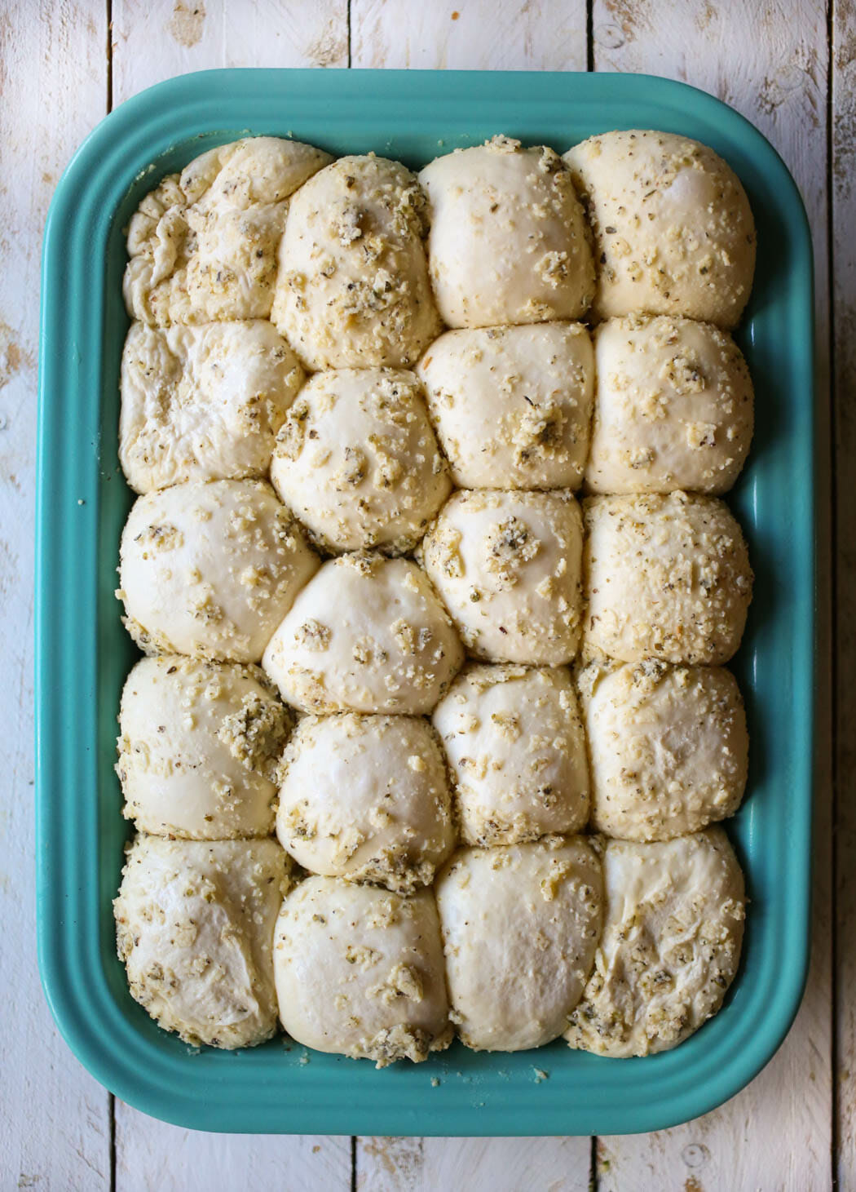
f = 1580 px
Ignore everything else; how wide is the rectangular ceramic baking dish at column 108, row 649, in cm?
Approximately 26 centimeters
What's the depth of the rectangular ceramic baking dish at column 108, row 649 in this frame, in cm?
Approximately 54 centimeters
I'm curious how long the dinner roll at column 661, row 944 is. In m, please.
Approximately 0.08 meters
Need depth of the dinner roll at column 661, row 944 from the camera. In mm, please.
Approximately 530 millimeters
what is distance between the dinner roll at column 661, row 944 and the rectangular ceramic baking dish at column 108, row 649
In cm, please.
Approximately 21 centimeters
